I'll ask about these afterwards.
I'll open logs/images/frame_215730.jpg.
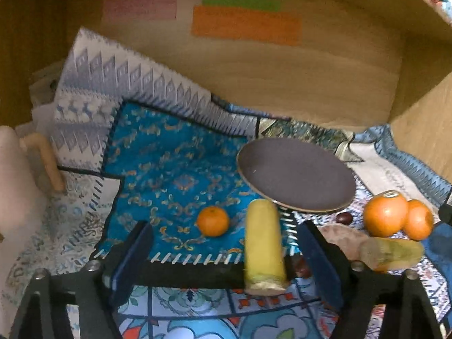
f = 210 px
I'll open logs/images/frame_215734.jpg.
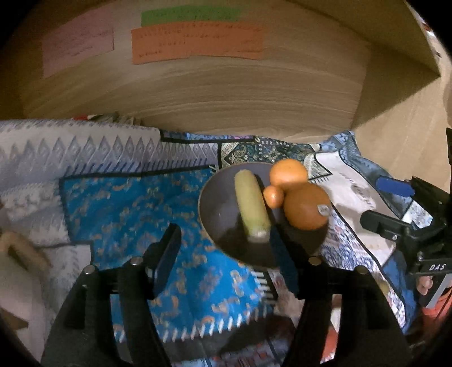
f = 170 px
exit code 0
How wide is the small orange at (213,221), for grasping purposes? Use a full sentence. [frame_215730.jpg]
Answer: The span of the small orange at (213,221) from edge to edge is 3.4 cm.
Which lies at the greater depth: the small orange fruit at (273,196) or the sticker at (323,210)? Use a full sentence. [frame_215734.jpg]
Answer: Comparing the sticker at (323,210) and the small orange fruit at (273,196), the more distant object is the small orange fruit.
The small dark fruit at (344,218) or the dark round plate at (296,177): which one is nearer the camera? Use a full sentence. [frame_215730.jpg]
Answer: Of the small dark fruit at (344,218) and the dark round plate at (296,177), the one in front from the camera's view is the small dark fruit.
